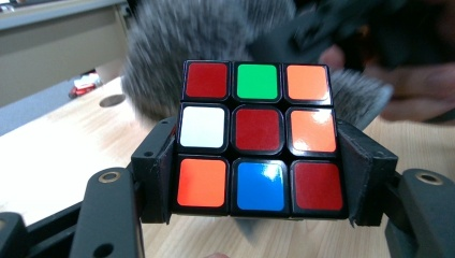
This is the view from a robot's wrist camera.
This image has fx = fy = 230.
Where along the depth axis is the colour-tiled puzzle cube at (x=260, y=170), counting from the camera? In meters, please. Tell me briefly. The distance between the lens and the colour-tiled puzzle cube at (x=260, y=170) is 0.083 meters.
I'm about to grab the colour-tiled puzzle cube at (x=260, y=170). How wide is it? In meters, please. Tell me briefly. Width-wise, the colour-tiled puzzle cube at (x=260, y=170) comes in at 0.059 meters.
